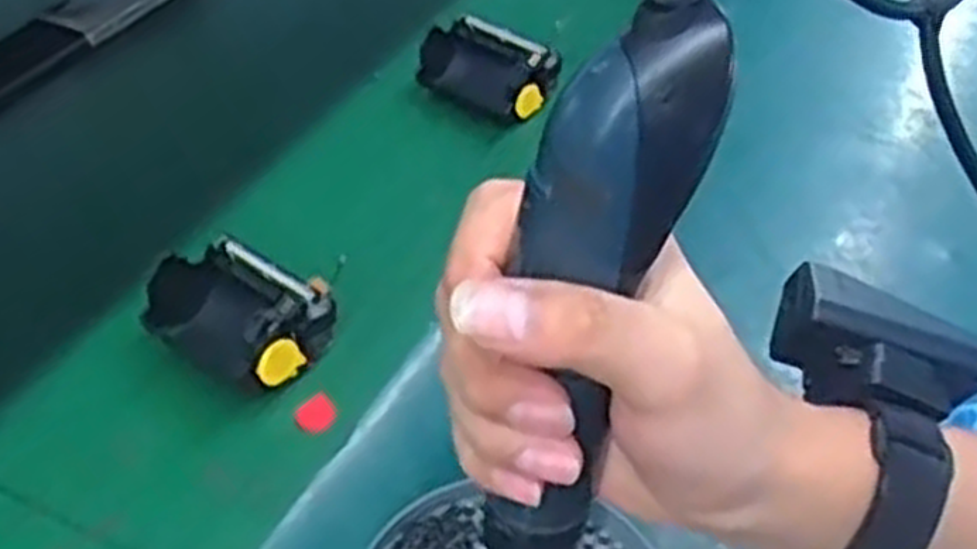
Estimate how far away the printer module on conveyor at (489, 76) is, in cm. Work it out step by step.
Opposite edges: (422, 41), (548, 97)
True size ≈ 8.0 cm
Apparent size = √((548 - 422)² + (97 - 41)²) = 138 px
Focal length ≈ 1110 px
Distance = focal length · true size / apparent size = 1110 · 8.0 / 138 = 64.3 cm
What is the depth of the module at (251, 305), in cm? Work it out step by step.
Opposite edges: (152, 274), (322, 353)
True size ≈ 8.2 cm
Apparent size = √((322 - 152)² + (353 - 274)²) = 187 px
Distance = focal length · true size / apparent size = 1110 · 8.2 / 187 = 48.7 cm
